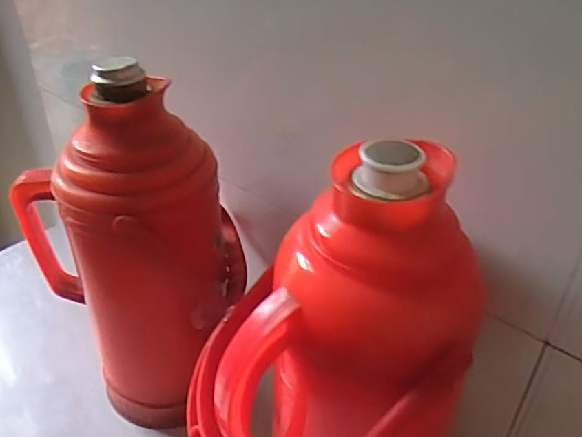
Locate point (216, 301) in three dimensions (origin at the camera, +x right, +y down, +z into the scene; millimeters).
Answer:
(-74, 82, 539)

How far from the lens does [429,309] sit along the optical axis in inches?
13.13

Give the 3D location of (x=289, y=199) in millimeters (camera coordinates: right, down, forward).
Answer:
(-2, -21, 586)

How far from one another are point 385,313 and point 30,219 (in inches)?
14.79

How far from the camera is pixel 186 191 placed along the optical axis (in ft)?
1.572

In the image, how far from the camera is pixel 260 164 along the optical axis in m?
0.575

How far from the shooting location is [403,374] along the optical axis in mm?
349

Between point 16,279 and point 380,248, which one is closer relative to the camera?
point 380,248

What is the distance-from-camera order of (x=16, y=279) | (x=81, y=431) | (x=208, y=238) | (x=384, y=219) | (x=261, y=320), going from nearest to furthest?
(x=384, y=219), (x=261, y=320), (x=208, y=238), (x=81, y=431), (x=16, y=279)

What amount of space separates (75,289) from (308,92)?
0.328 metres

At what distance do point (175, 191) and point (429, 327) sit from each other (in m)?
0.246

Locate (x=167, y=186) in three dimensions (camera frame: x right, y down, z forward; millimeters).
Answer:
(-106, -28, 465)

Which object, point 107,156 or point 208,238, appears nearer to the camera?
point 107,156

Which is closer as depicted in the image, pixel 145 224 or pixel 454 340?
pixel 454 340

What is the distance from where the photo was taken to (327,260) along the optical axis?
351mm

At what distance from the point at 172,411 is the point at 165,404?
0.47 inches

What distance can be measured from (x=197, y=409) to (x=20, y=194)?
261 millimetres

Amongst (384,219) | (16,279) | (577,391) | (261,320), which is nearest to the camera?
(384,219)

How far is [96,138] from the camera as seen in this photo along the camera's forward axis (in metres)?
0.459

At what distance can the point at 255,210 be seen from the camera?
61.4cm

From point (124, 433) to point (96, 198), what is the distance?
29.9 cm

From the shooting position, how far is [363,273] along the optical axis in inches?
13.10

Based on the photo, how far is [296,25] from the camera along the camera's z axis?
364 mm
